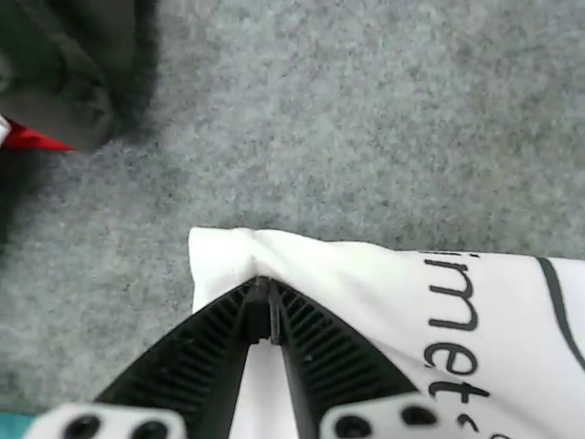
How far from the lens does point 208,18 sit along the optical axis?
0.450ft

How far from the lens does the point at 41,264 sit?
134mm

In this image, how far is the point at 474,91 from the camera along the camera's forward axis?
5.24 inches

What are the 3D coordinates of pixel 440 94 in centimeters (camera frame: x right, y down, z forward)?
(5.0, -3.9, 13.3)

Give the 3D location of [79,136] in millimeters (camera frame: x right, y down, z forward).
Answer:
(-53, -21, 110)

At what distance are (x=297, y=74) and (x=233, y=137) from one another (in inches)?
1.14

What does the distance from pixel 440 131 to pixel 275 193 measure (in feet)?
0.183

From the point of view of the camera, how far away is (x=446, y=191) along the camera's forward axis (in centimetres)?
13.2

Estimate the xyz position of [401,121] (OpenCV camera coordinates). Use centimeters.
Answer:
(3.8, -3.0, 13.3)

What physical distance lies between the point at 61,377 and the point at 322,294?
0.286ft

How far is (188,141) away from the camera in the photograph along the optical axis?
0.135 metres

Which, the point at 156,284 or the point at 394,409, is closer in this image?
the point at 394,409

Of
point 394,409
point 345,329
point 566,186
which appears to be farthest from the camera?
point 566,186

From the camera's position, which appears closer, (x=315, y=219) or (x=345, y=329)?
(x=345, y=329)

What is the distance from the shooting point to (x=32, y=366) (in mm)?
133

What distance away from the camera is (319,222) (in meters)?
0.132

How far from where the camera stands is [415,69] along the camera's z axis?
0.134m

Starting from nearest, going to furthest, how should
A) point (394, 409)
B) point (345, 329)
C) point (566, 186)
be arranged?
point (394, 409) < point (345, 329) < point (566, 186)

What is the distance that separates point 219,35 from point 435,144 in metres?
0.078

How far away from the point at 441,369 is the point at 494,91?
0.284 feet

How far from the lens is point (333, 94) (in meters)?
0.134

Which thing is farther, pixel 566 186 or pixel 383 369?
pixel 566 186

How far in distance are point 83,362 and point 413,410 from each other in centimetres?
10.5
